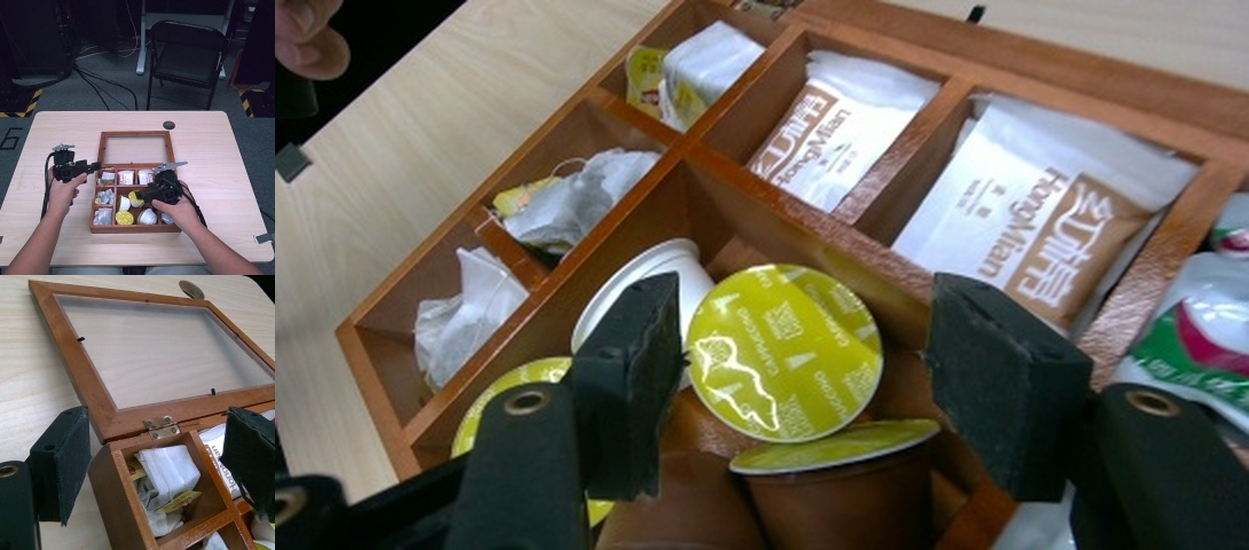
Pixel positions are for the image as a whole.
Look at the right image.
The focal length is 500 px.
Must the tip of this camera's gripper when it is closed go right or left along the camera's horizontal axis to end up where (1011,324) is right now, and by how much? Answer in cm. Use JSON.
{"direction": "right", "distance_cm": 2.8}

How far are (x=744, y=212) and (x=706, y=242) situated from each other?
0.106 feet

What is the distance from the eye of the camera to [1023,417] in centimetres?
6.6

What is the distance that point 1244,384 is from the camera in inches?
3.88

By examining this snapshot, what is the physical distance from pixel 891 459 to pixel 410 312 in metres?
0.18

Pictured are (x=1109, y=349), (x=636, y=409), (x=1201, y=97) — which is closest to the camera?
(x=636, y=409)

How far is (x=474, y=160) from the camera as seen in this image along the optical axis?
28.8 cm

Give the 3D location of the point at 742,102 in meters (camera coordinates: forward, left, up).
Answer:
(0.166, 0.006, 0.058)

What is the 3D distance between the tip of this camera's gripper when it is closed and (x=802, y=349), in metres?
0.02

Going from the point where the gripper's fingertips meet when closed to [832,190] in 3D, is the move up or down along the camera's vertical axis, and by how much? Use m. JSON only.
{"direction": "up", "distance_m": 0.034}

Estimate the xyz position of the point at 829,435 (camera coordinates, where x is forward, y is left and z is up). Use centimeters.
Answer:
(12.1, -1.7, -3.9)

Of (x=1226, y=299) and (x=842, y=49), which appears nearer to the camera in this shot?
(x=1226, y=299)

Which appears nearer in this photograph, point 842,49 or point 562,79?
point 842,49

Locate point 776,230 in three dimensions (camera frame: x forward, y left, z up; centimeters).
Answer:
(15.1, -0.5, 1.4)

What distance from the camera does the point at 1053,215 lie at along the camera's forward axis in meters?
0.12

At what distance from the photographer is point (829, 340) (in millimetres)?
135

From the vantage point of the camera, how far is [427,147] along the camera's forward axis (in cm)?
31.1

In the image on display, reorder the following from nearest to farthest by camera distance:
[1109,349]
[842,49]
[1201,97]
[1109,349] → [1201,97] → [842,49]

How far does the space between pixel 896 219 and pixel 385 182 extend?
0.32 m

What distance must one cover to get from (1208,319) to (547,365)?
0.17 metres

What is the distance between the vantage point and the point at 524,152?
19.1cm

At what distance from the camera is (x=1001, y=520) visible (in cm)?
9.2

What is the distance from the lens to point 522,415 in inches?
2.59

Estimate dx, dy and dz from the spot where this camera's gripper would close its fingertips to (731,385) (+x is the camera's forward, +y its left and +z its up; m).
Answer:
(0.016, 0.016, -0.020)

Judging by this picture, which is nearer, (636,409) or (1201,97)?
(636,409)

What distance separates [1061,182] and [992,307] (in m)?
0.07

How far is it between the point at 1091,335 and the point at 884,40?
10.7cm
